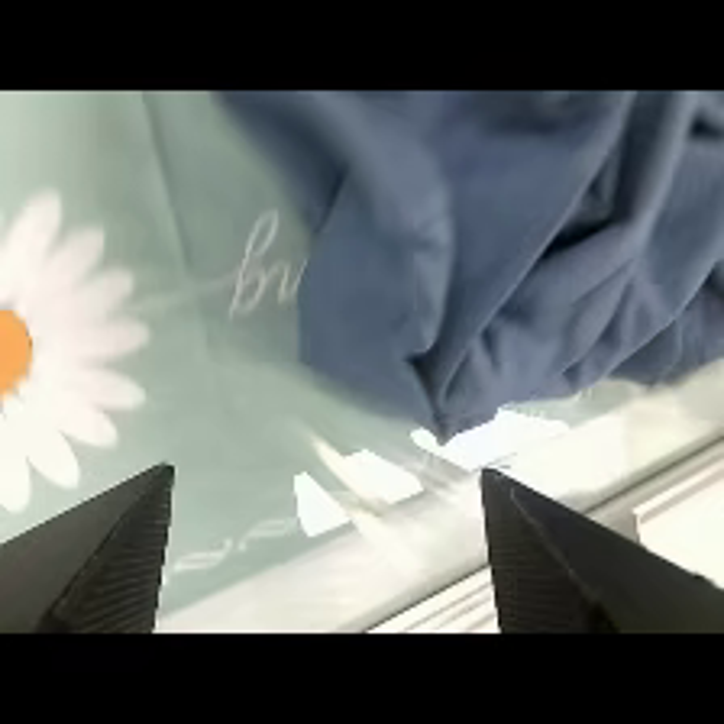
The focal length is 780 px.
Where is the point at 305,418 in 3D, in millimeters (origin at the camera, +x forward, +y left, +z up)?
(341, 14, -19)

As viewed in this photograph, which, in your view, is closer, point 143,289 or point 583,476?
point 143,289

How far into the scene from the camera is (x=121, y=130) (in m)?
0.281

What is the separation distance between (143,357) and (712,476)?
382mm

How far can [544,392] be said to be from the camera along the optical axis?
40.8 cm

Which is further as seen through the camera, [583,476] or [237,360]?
[583,476]

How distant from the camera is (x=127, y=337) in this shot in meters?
0.295

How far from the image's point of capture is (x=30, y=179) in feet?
0.881

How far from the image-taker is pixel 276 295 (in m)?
0.323

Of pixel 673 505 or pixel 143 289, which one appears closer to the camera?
pixel 143 289

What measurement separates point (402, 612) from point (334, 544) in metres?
0.060

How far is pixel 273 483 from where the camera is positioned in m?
0.339

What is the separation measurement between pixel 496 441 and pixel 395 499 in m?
0.065

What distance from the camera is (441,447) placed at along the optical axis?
384 mm

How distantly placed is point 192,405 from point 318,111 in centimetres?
12.9

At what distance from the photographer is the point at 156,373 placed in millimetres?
303

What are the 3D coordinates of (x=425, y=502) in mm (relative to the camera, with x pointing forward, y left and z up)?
(385, -43, -63)

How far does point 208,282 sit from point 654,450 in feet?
0.987

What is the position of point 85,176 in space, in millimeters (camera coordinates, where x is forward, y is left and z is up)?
(277, 90, 71)

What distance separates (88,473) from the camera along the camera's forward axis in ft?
0.973

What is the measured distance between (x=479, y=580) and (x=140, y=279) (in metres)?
0.240
